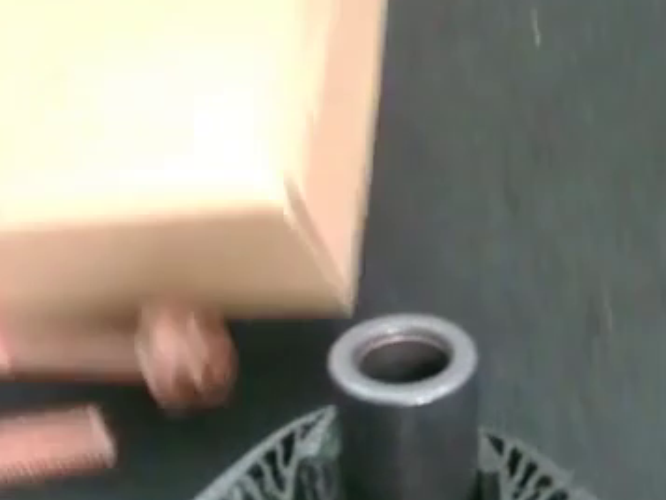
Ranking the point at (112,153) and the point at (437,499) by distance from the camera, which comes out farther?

The point at (112,153)

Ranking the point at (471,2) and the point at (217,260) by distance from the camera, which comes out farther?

The point at (471,2)

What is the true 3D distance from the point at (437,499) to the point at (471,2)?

0.140 m

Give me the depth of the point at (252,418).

0.169 m

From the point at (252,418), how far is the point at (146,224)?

0.044 m

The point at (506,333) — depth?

0.162 m

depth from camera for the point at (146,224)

0.153 m

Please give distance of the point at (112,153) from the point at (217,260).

0.066 m

